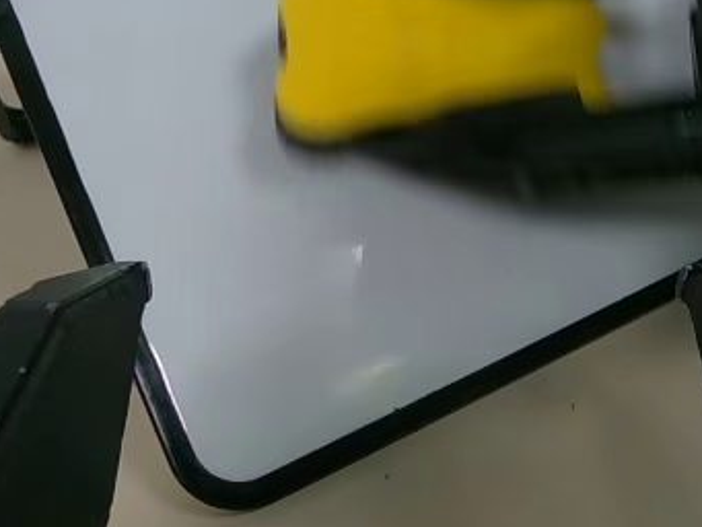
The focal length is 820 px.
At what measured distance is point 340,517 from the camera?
0.505 ft

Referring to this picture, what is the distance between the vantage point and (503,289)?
0.169 m

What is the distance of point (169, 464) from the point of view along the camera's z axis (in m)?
0.154

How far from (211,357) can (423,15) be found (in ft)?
0.264

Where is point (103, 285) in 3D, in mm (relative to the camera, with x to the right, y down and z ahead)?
(-27, 2, 89)

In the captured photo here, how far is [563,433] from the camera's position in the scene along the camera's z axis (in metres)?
0.162

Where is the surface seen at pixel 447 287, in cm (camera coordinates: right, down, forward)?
(2.0, 0.5, 16.8)

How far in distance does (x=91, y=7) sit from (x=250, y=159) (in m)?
0.048

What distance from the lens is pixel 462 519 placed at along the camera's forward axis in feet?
0.498

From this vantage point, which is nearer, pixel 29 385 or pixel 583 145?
pixel 29 385

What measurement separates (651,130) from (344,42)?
0.199 ft

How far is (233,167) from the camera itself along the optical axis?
16.8 centimetres

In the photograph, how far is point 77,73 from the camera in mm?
168

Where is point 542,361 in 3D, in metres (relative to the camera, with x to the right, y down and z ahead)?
(0.039, 0.020, 0.169)

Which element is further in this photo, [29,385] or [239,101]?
[239,101]

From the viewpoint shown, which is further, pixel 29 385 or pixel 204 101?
pixel 204 101

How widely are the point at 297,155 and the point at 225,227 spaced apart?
0.022 m

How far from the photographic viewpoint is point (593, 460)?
6.20 inches

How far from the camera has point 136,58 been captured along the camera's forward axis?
171mm

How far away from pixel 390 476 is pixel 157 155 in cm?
7.9

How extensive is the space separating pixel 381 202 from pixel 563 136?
4.0cm
